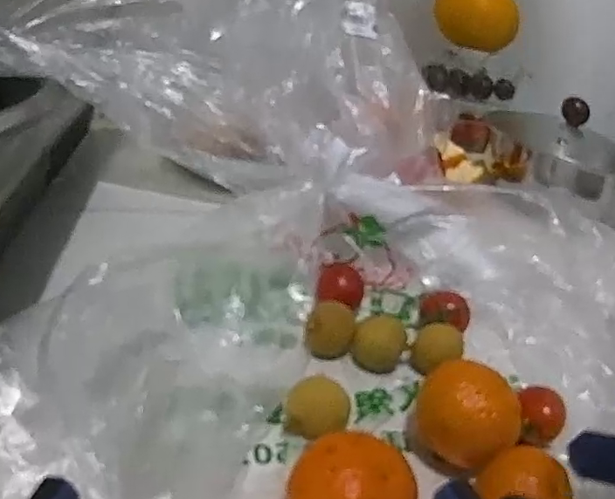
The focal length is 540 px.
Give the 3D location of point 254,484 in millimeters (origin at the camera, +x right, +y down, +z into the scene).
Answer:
(-19, 87, 184)

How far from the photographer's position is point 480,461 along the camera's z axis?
0.186 meters

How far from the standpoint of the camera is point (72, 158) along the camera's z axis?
0.477 m

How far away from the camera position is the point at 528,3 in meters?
0.654

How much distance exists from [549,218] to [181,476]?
225 mm

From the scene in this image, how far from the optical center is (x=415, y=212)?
31.4 cm

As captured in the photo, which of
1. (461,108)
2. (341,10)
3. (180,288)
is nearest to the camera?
(180,288)

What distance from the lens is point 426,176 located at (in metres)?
0.416

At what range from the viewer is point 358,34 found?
0.379 metres

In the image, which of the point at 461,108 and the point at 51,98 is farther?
the point at 461,108

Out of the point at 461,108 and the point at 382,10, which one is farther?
the point at 461,108

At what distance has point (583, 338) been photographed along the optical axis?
265mm

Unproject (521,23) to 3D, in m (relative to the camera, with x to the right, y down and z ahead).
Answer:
(0.303, -0.328, 0.666)

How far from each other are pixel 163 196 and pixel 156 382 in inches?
8.52

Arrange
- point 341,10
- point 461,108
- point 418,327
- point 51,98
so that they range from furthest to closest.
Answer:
point 461,108 > point 341,10 > point 51,98 > point 418,327

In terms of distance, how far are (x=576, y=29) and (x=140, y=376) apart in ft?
2.535

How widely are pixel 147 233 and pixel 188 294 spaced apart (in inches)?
4.47

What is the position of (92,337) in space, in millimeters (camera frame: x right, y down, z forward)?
(-73, 28, 169)

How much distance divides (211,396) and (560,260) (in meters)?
0.202

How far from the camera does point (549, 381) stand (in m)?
0.252

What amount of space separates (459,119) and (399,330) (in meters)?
0.367

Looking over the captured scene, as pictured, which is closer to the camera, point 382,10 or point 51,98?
point 51,98

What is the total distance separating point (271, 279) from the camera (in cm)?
28.2
